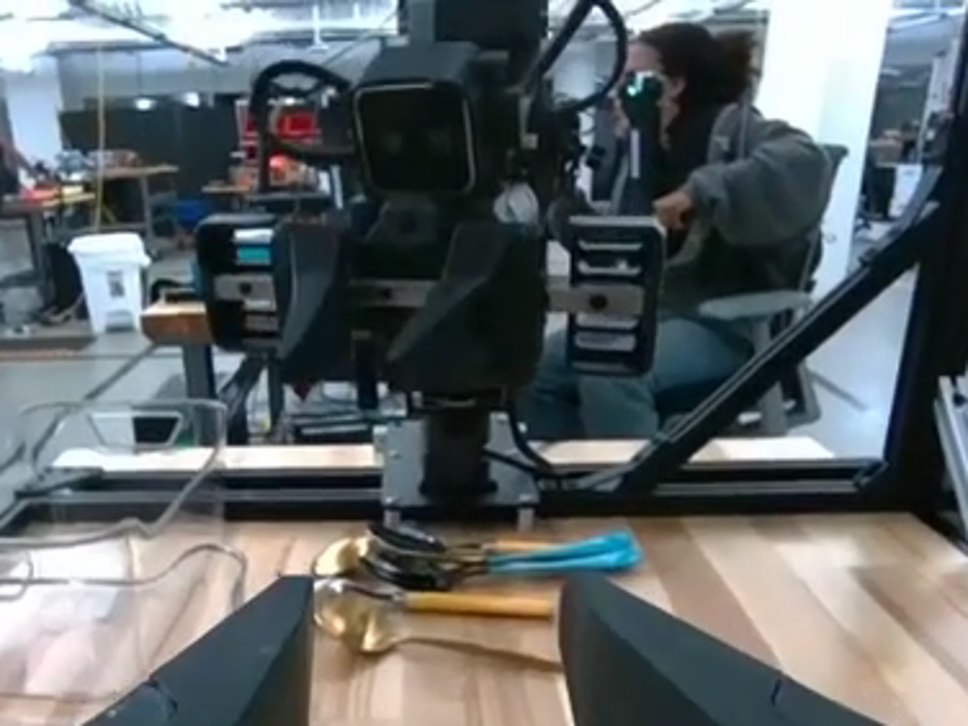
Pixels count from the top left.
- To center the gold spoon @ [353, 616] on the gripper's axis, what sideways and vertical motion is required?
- 2.1 cm left; 21.9 cm down
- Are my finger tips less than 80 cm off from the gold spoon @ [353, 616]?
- Yes
